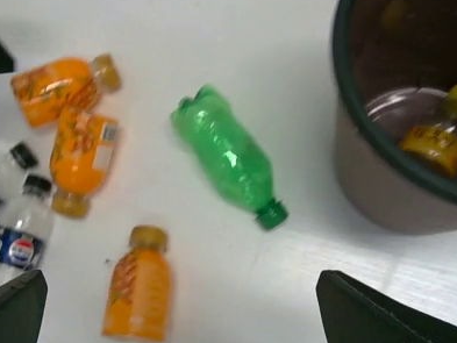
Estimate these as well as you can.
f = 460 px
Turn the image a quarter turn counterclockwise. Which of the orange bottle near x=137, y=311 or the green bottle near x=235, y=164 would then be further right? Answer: The orange bottle.
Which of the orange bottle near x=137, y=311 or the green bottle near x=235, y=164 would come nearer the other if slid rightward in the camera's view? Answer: The orange bottle.
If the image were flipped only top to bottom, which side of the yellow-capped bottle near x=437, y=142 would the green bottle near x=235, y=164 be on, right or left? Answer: Left.
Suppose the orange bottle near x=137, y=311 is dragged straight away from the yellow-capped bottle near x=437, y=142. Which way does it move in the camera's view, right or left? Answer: Left.
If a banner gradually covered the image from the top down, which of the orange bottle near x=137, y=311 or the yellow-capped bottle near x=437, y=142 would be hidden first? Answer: The yellow-capped bottle.
